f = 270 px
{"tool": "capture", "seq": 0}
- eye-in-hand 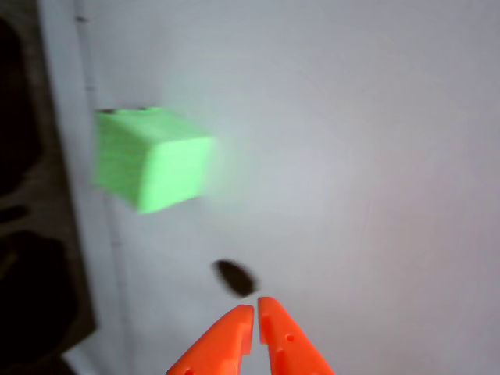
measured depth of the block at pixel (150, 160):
10 cm.
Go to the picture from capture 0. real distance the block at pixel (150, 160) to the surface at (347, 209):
7 cm.
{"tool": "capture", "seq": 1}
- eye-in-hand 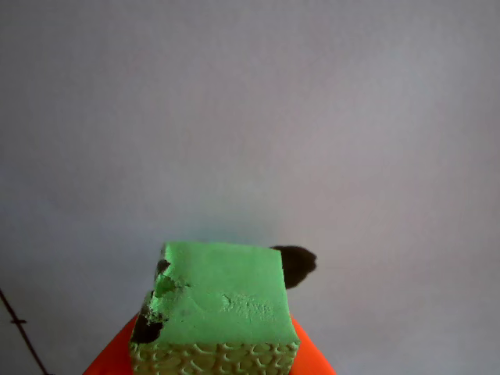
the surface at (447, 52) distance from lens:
7 cm.
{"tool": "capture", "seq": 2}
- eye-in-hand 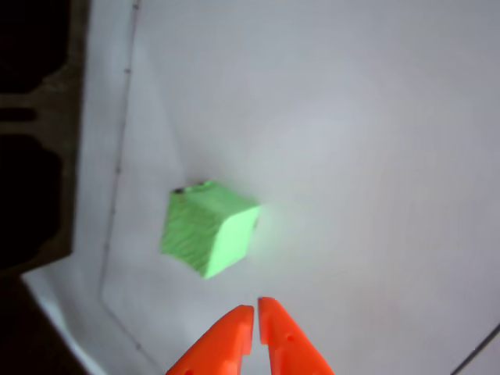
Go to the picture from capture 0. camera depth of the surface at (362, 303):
10 cm.
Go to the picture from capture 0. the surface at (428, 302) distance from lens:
9 cm.
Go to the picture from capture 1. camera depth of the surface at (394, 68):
7 cm.
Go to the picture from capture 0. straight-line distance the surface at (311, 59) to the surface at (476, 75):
4 cm.
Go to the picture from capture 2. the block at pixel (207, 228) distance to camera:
12 cm.
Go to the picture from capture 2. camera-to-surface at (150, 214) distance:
19 cm.
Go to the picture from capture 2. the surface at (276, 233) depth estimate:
14 cm.
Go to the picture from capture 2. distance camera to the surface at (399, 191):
10 cm.
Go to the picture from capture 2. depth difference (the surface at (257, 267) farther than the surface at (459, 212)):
5 cm.
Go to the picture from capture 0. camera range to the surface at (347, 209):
9 cm.
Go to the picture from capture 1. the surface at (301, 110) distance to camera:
8 cm.
